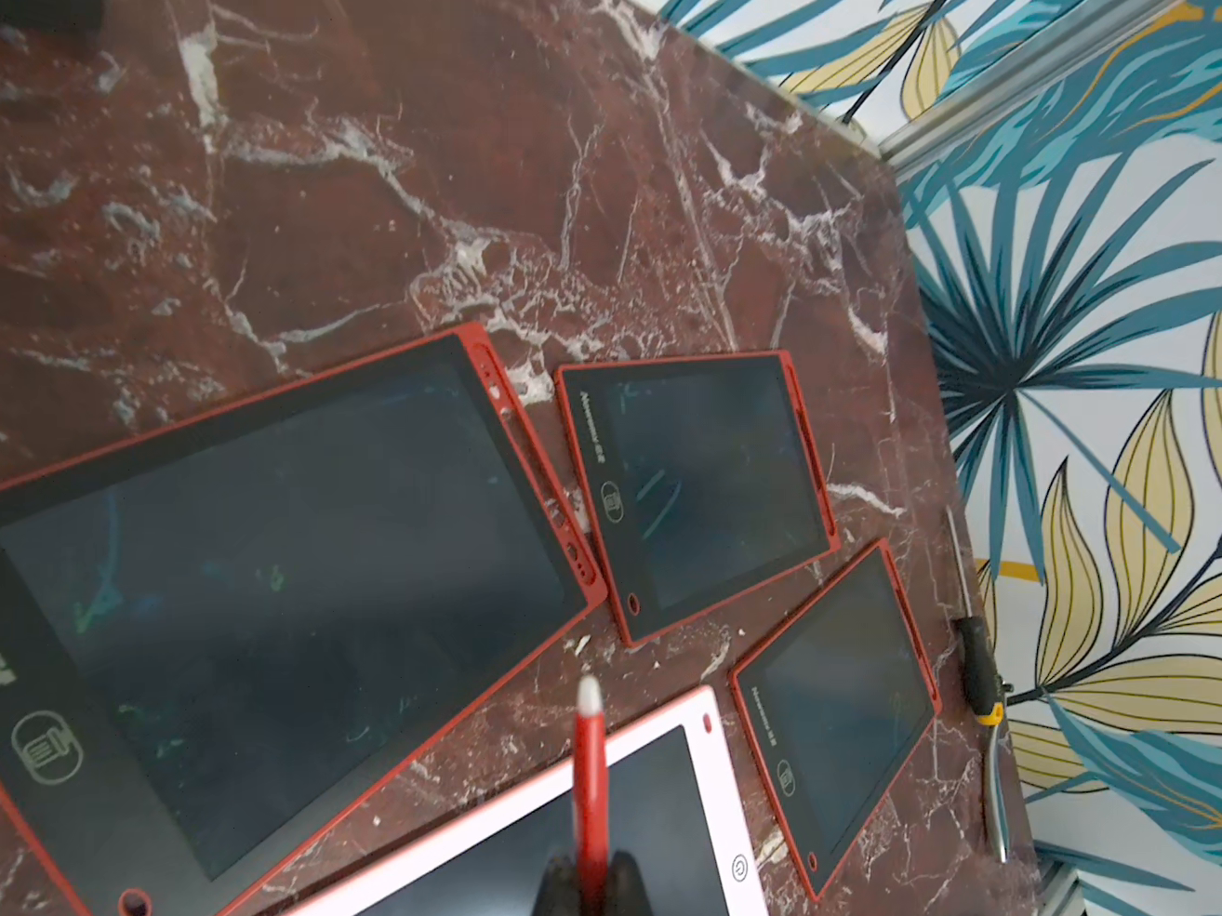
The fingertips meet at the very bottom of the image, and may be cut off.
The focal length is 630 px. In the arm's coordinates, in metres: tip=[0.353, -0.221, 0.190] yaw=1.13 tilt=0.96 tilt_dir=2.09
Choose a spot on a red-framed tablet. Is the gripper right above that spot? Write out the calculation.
Red-framed tablet: at (197, 625)
Spot straight below the gripper: (289, 782)
Gap right in the picture ≈ -0.035 m
Gap up in the picture ≈ 0.049 m
Picture right, in the arm's axes = (cos(yaw), sin(yaw)) = (cos(1.13), sin(1.13)) = (0.427, 0.904)
Picture up, in the arm's axes = (-sin(yaw), cos(yaw)) = (-0.904, 0.427)
Move = gap right · picture right + gap up · picture up = -0.035 · (0.427, 0.904) + 0.049 · (-0.904, 0.427) = (-0.059, -0.011) m
Goal = tip + move = (0.353, -0.221) + (-0.059, -0.011) = (0.294, -0.232) m
Length of the move = √((-0.059)² + (-0.011)²) = 0.060 m
Lined up (within 0.02 m)? 0.060 ≥ 0.02, so no
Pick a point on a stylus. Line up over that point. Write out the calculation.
Stylus: at (601, 784)
Spot straight below the gripper: (289, 782)
Gap right in the picture ≈ -0.011 m, after correcting for the viewing angle (in raw pixels, the point is right of the landing spot)
Gap up in the picture ≈ 0.014 m
Picture right, in the arm's axes = (cos(yaw), sin(yaw)) = (cos(1.13), sin(1.13)) = (0.427, 0.904)
Picture up, in the arm's axes = (-sin(yaw), cos(yaw)) = (-0.904, 0.427)
Move = gap right · picture right + gap up · picture up = -0.011 · (0.427, 0.904) + 0.014 · (-0.904, 0.427) = (-0.017, -0.004) m
Goal = tip + move = (0.353, -0.221) + (-0.017, -0.004) = (0.336, -0.225) m
Length of the move = √((-0.017)² + (-0.004)²) = 0.017 m
Already lined up (within 0.02 m)? 0.017 < 0.02, so yes
